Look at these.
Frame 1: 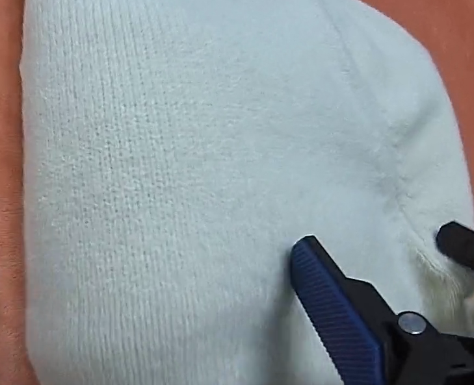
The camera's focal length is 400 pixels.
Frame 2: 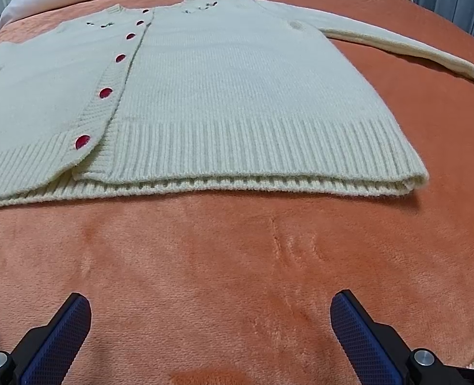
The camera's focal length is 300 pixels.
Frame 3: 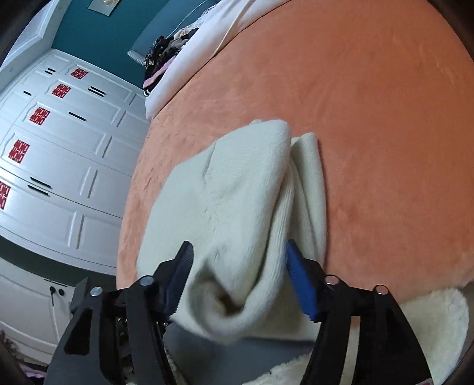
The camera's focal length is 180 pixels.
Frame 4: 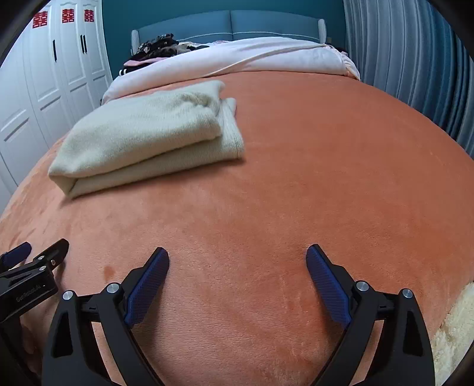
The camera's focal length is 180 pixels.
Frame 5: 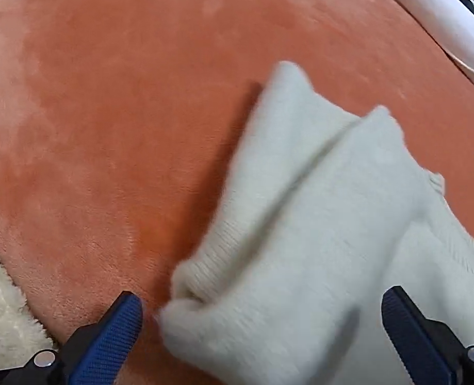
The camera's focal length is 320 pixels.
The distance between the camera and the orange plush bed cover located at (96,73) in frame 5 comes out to 5.9 inches.
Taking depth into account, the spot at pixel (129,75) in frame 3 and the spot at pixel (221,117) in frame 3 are 82.0 inches apart.
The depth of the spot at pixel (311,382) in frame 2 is 3.8 inches.
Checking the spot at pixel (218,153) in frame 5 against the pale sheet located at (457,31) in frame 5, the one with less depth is the spot at pixel (218,153) in frame 5.
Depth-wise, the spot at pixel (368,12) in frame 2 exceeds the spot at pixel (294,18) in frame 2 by 8.4 inches.
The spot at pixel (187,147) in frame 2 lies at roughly 6.9 inches from the camera.
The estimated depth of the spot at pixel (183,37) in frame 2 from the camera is 12.6 inches.
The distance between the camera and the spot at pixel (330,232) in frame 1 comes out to 6.3 inches.
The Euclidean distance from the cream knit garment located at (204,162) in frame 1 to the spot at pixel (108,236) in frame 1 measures 1.6 inches.
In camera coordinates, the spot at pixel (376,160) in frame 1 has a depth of 7.8 inches.
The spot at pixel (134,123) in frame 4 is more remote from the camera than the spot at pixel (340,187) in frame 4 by 0.9 inches.
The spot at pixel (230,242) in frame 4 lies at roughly 4.6 inches from the camera.
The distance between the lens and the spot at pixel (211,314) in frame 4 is 3.2 inches.
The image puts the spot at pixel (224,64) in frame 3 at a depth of 20.7 inches.
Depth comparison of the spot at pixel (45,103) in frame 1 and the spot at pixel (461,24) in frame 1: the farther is the spot at pixel (461,24) in frame 1.
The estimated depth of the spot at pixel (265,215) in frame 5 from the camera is 5.6 inches.
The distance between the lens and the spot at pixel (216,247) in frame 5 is 5.0 inches.
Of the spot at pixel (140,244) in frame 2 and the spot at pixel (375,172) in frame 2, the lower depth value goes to the spot at pixel (140,244) in frame 2.
